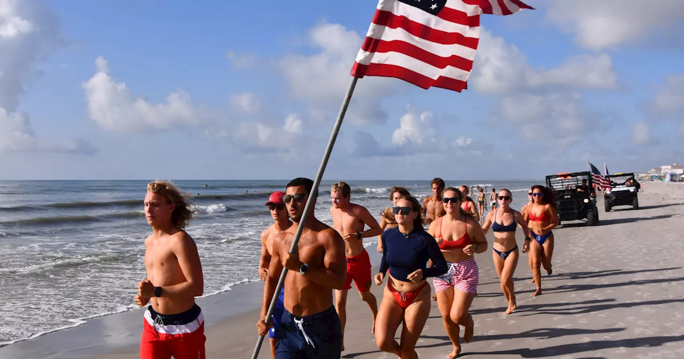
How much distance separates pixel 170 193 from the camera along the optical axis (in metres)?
3.91

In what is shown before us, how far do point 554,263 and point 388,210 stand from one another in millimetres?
7624

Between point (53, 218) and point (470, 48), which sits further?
point (53, 218)

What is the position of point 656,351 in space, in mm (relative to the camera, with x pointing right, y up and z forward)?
(3398, -1856, 5914)

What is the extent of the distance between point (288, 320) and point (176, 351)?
0.79m

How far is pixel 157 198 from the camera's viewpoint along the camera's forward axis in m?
3.78

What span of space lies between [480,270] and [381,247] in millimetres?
6459

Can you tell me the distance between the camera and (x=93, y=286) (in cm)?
1060

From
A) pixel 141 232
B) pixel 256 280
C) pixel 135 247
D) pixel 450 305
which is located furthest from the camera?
pixel 141 232

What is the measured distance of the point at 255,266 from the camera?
13.1 m

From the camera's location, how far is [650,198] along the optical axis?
3803cm

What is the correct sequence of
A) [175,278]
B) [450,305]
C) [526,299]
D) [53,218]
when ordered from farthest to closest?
1. [53,218]
2. [526,299]
3. [450,305]
4. [175,278]

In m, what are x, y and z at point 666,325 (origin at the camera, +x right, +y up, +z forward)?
(4.06, -1.83, 6.86)

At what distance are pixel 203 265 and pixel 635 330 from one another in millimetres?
9529

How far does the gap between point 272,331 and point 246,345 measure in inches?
118

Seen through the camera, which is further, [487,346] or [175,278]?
[487,346]

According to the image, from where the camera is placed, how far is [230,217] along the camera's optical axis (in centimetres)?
2959

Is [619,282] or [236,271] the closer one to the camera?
[619,282]

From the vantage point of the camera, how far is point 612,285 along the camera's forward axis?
950cm

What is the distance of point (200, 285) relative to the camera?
3.65 m

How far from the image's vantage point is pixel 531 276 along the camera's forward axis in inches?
421

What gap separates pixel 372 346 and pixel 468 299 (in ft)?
4.39

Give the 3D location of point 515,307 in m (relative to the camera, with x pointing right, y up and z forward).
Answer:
(2.54, -1.88, 8.01)
